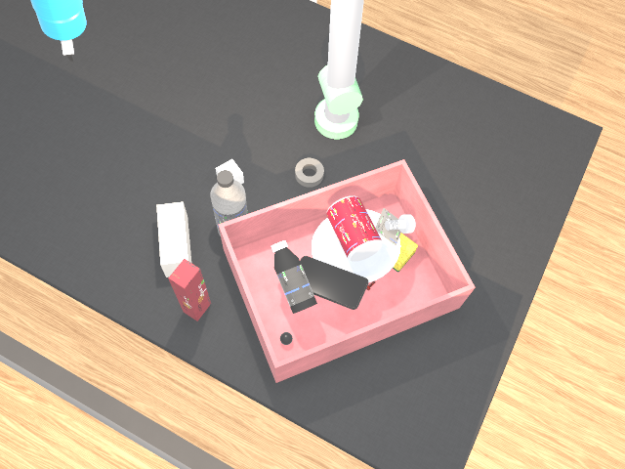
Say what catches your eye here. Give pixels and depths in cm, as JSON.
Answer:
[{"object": "box", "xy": [190, 289], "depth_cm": 113.1}, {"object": "bottle", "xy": [228, 198], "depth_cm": 119.3}, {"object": "card", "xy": [382, 230], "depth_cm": 125.9}]

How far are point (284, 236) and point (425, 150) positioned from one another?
1.272ft

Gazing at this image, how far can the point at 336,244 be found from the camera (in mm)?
1306

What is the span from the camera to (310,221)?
1.364m

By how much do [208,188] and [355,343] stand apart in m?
0.477

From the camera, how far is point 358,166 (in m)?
1.434

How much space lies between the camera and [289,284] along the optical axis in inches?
46.72

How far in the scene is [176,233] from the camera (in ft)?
4.173

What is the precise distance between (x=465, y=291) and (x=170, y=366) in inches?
44.28

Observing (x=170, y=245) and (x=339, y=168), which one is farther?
(x=339, y=168)

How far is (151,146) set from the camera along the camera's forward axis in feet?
4.709

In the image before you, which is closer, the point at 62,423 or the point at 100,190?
the point at 100,190

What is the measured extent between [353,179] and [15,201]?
28.39 inches

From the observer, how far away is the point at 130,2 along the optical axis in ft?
5.292

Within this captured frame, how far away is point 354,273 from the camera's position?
4.148ft

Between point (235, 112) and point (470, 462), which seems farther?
point (470, 462)

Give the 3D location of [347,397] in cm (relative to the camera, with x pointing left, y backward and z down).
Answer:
(-6.6, -121.5, 30.9)

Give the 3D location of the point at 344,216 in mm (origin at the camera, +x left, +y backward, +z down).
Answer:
(-60, -1218, -34)
